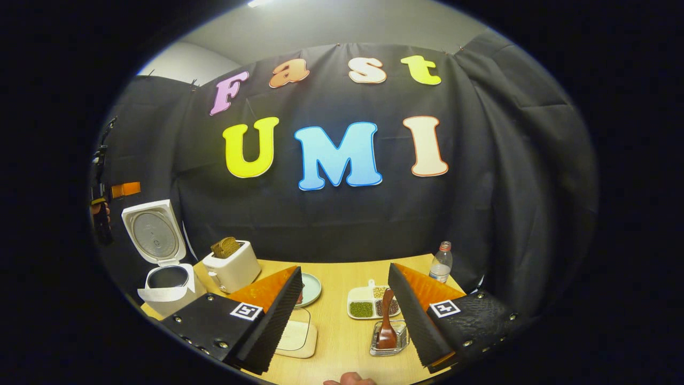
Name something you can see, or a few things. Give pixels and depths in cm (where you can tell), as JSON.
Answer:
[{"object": "divided grain dish", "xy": [371, 303], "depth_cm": 39.8}, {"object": "clear chopstick holder", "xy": [401, 339]}, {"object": "bottle", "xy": [441, 262], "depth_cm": 35.8}, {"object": "toaster", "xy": [232, 265], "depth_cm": 42.1}, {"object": "rice cooker", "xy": [166, 280]}, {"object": "table", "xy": [342, 278], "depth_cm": 55.7}]

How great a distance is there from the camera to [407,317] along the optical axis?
77 mm

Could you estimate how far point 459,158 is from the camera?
0.645 meters

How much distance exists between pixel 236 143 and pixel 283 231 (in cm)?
52.0

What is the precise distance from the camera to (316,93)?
25.43 inches

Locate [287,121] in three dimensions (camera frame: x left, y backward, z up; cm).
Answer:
(24.6, -66.1, 36.8)

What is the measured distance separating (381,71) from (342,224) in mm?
863

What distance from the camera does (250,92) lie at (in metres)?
0.637

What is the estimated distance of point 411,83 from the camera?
63.0 cm

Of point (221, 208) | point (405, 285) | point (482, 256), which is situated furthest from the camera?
point (221, 208)

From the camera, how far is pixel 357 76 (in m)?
0.637

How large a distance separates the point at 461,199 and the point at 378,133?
49.6 centimetres

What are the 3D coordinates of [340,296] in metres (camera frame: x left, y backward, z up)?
(0.012, -0.456, -0.360)

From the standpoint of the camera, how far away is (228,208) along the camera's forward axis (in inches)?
27.72

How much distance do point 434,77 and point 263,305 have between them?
1095mm

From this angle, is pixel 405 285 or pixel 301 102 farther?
pixel 301 102

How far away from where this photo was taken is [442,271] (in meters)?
0.349

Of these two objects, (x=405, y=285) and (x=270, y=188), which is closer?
(x=405, y=285)
